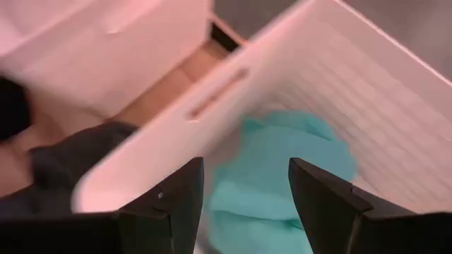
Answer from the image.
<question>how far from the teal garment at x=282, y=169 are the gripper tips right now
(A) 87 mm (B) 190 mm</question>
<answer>B</answer>
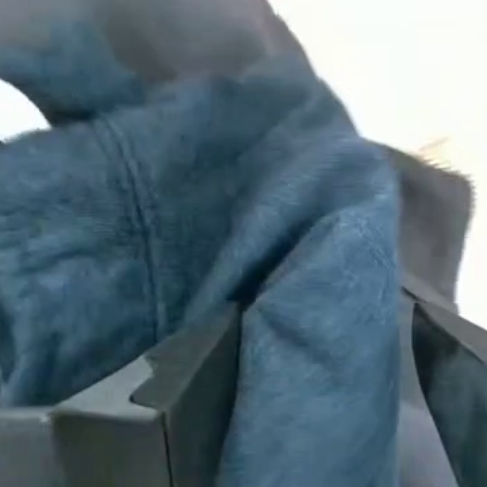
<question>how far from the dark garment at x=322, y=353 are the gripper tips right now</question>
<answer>17 mm</answer>
